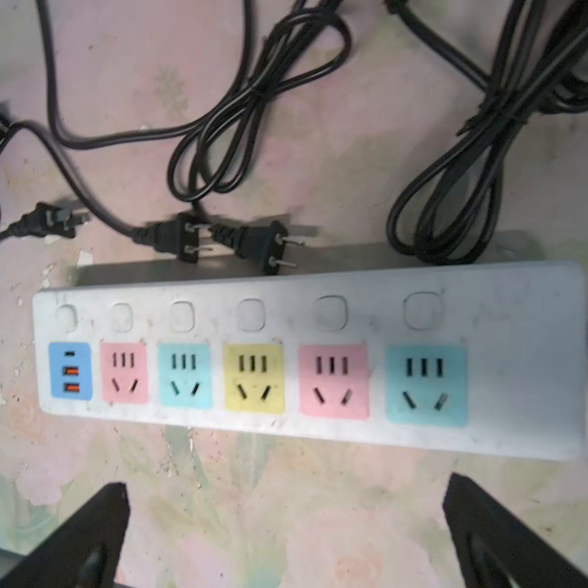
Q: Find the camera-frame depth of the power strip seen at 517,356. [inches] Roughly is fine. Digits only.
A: 5
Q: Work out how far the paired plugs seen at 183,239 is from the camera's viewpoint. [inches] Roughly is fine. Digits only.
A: 8
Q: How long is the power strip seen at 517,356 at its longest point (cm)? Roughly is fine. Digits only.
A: 30
